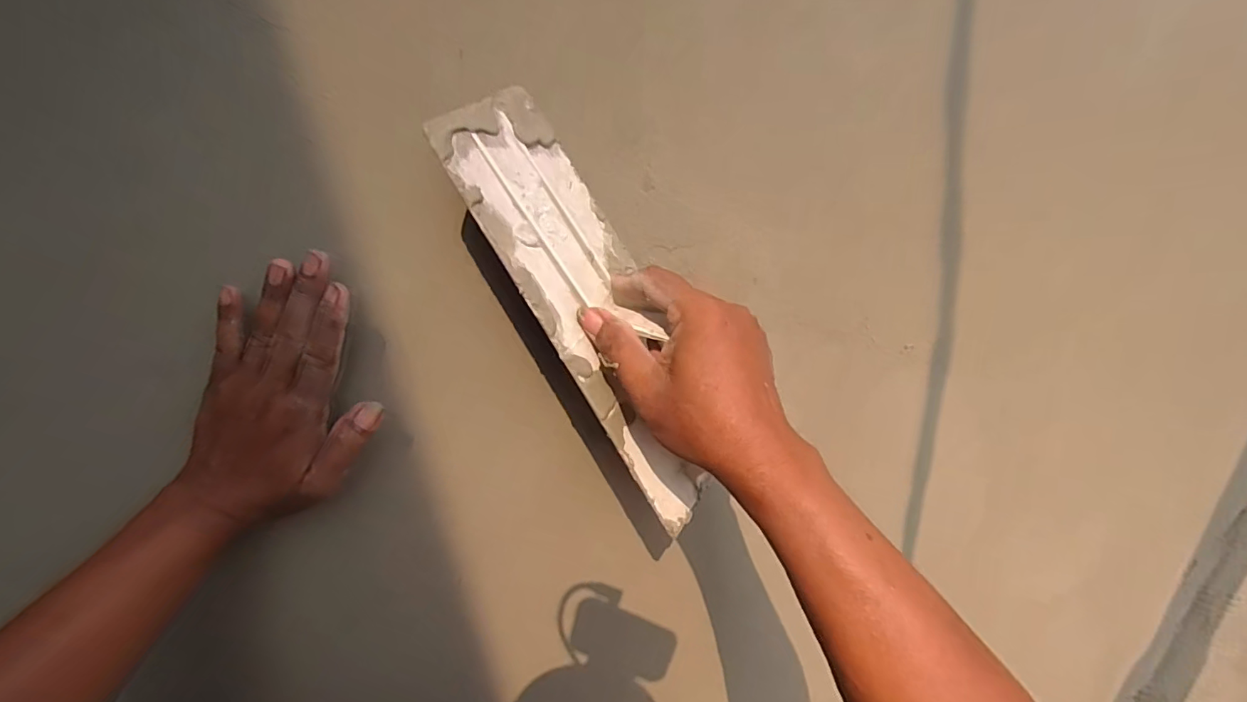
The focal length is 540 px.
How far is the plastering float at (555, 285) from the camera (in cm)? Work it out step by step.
Endpoints: (457, 108), (699, 500)
Real span ≈ 29.5 cm
Span in pixels = sqrt((699 - 457)^2 + (500 - 108)^2) = 461 px
Distance from the camera = focal length * real span / span in pixels = 540 * 29.5 / 461 = 34.6 cm
